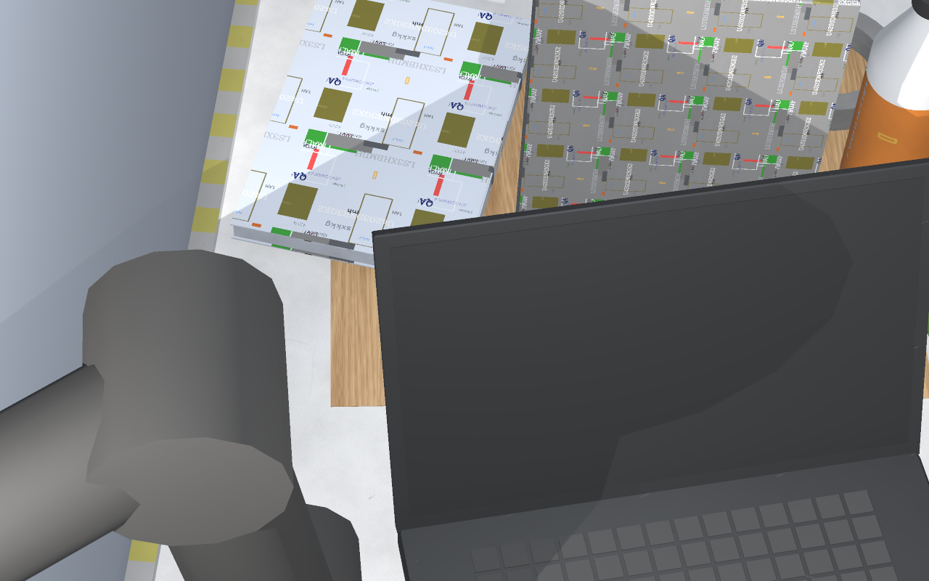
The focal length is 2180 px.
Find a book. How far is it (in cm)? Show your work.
Location: (384, 125)
Edge pixels: (279, 98), (498, 164)
Span in the image = √((498 − 279)² + (164 − 98)²) = 229 px
Real span ≈ 17.0 cm
Distance = focal length × real span ÷ span in the image = 2180 × 17.0 ÷ 229 = 161.8 cm
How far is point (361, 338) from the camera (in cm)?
149.7
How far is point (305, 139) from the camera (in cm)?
157.8
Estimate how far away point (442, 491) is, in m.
1.386
